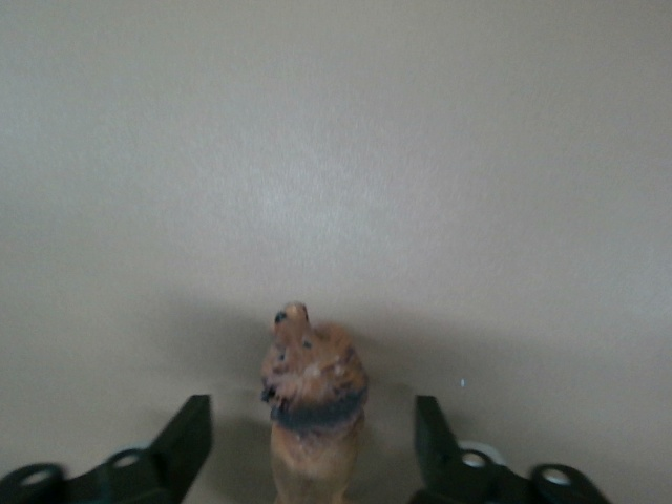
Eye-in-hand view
(1) Point (491, 169) to point (21, 180), how far, in cm? Format: JSON
Solution: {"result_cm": 21.6}
(2) is point (542, 63) further away than 40 centimeters from cam
Format: JSON
Solution: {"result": false}
(3) At which pixel can you see the lion statue, and how far away, in cm? Format: JSON
Solution: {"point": [314, 403], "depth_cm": 11.8}
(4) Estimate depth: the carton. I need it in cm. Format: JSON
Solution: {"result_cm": null}
